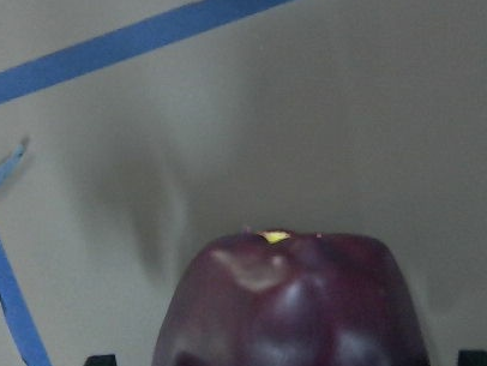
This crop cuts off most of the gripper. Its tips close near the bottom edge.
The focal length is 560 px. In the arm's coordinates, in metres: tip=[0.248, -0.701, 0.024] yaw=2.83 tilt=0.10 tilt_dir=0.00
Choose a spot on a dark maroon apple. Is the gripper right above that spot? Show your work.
Dark maroon apple: at (292, 343)
Where the gripper would land: (283, 364)
Offset right in the picture ~ 0.003 m
Offset up in the picture ~ 0.014 m
Picture right, in the arm's axes = (cos(yaw), sin(yaw)) = (cos(2.83), sin(2.83)) = (-0.952, 0.307)
Picture up, in the arm's axes = (-sin(yaw), cos(yaw)) = (-0.307, -0.952)
Move = offset right * picture right + offset up * picture up = 0.003 * (-0.952, 0.307) + 0.014 * (-0.307, -0.952) = (-0.007, -0.012) m
Goal = tip + move = (0.248, -0.701) + (-0.007, -0.012) = (0.241, -0.713) m
Length of the move = sqrt((-0.007)**2 + (-0.012)**2) = 0.014 m
Lined up (within 0.02 m)? 0.014 < 0.02, so yes
